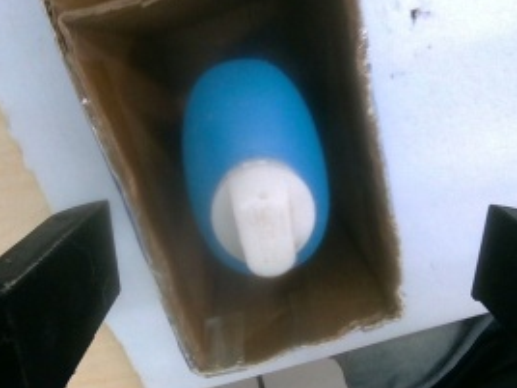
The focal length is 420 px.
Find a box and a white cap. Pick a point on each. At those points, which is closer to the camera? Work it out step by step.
Box: pixel (342, 294), depth ≈ 19.6 cm
White cap: pixel (263, 215), depth ≈ 12.6 cm
Comparison: 12.6 < 19.6
Closer: white cap
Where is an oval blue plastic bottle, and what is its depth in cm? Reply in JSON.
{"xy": [253, 155], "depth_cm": 13.4}
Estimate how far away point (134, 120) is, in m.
0.18
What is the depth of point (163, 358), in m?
0.37
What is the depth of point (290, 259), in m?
0.13
